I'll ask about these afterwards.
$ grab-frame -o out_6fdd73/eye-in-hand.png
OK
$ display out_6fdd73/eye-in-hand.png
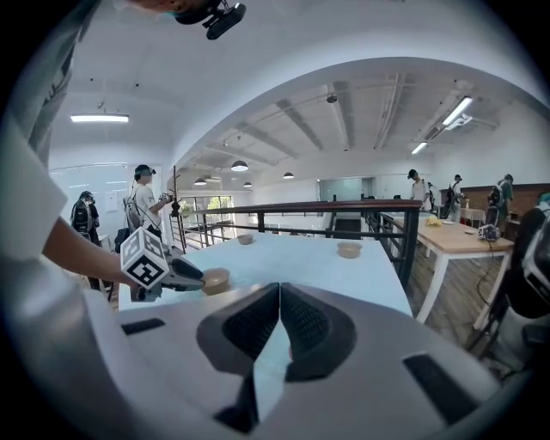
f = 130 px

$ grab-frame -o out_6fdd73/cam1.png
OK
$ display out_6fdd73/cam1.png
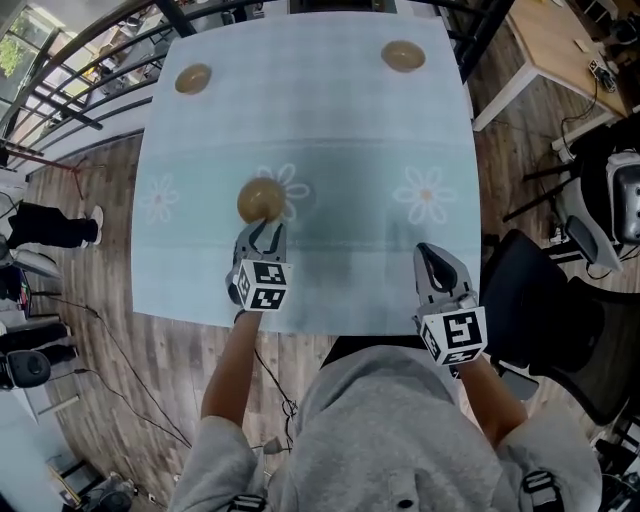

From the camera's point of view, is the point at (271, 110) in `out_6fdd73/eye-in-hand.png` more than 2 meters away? Yes
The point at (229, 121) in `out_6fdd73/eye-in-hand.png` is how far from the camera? 1.41 meters
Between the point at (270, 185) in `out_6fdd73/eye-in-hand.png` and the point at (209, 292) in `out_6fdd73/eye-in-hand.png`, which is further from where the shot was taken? The point at (270, 185) in `out_6fdd73/eye-in-hand.png`
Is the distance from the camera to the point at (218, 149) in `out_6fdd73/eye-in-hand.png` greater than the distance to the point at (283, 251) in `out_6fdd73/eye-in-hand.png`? Yes
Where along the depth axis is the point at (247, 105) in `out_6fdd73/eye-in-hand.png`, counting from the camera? 1.15 meters
